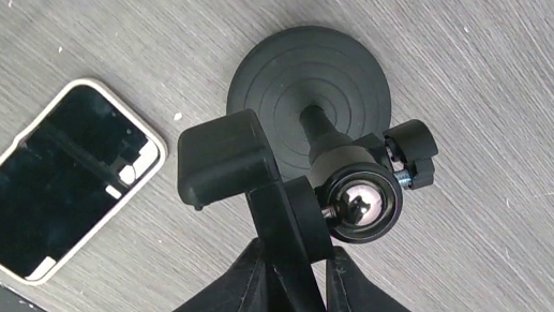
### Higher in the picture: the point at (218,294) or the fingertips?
the fingertips

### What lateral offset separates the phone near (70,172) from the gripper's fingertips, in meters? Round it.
left 0.16 m

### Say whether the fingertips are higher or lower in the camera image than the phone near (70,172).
lower

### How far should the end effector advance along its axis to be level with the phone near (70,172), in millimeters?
110 mm

